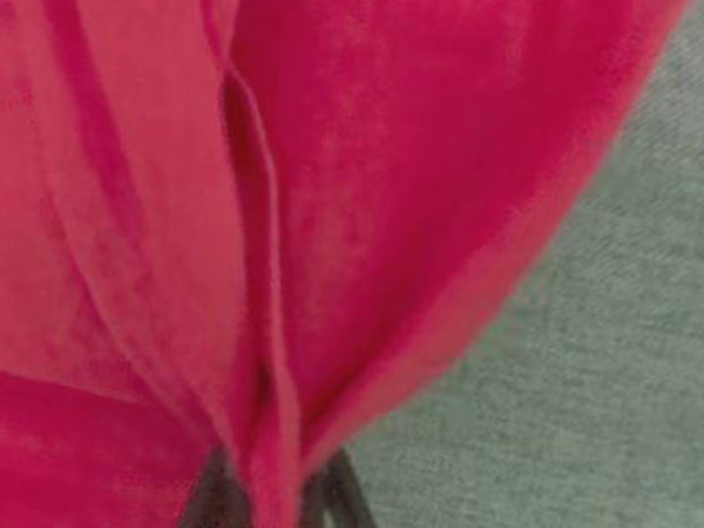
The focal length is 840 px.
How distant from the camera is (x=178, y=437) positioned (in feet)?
0.40

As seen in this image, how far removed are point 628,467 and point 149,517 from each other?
0.07 meters

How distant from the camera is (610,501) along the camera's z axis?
0.409ft

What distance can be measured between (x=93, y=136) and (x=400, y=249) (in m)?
0.04

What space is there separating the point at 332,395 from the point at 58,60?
58 millimetres

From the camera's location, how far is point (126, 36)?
0.360 ft

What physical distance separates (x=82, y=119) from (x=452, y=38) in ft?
0.16

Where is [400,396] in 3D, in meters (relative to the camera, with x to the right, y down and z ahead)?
(0.007, 0.018, 0.117)

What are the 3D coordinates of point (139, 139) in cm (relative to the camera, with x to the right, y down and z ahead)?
(-2.8, -1.6, 11.0)

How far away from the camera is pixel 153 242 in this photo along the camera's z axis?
4.40 inches

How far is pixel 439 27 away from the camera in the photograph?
0.12 metres

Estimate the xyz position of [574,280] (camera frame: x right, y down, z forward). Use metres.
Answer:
(0.030, 0.002, 0.120)

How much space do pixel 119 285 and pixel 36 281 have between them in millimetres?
15

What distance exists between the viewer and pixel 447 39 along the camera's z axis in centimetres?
11.6

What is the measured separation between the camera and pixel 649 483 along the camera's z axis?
12.4 centimetres

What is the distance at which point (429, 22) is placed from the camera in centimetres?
11.6

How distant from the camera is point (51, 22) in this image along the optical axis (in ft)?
0.36
